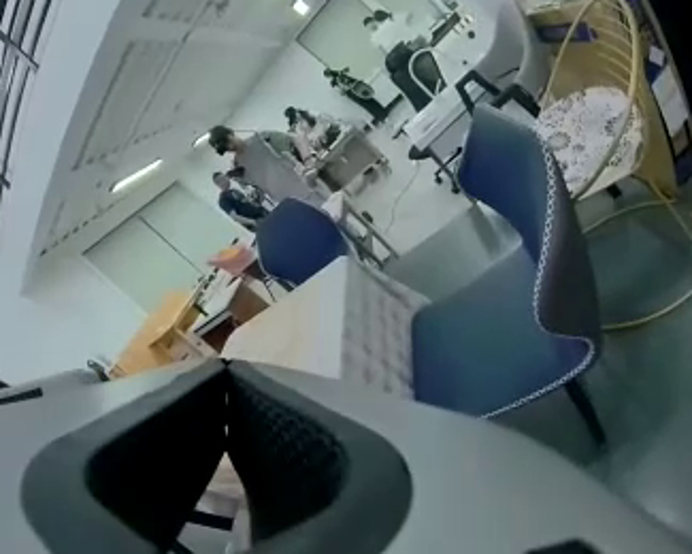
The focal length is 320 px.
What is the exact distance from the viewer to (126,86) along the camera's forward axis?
220.1 centimetres

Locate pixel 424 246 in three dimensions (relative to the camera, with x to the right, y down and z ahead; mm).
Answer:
(472, -174, 2003)

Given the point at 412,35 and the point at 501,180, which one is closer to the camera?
the point at 501,180

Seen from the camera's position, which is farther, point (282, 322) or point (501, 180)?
point (282, 322)

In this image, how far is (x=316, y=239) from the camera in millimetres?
1593

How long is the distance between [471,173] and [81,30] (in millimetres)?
2280

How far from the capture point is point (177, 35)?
78.22 inches

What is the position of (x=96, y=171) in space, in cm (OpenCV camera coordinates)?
(-295.1, -119.6, 293.5)

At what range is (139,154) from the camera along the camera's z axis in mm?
3646

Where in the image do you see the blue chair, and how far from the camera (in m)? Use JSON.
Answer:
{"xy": [514, 271], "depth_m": 0.812}

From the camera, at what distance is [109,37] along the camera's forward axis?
4.120 ft

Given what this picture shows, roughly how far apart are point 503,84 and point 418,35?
3.802 m

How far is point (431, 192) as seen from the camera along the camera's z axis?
2.903m

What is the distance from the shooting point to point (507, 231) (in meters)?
1.544

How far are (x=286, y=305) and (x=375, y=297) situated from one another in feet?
0.993

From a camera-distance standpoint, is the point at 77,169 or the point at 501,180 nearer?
the point at 501,180

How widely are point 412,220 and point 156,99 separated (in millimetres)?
3174

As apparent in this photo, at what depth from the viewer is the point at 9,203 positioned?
1.992 m
